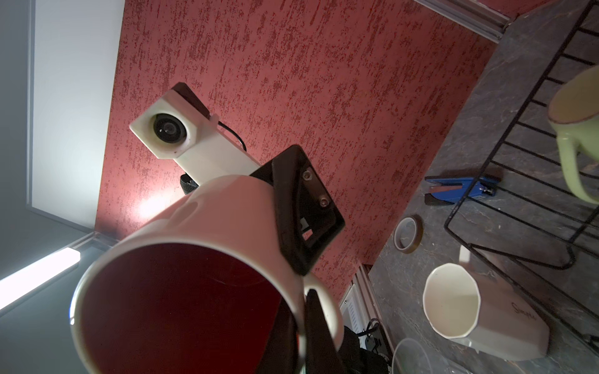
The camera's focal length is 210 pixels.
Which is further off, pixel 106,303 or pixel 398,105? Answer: pixel 398,105
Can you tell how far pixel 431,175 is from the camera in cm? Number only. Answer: 55.6
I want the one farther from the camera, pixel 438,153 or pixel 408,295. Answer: pixel 438,153
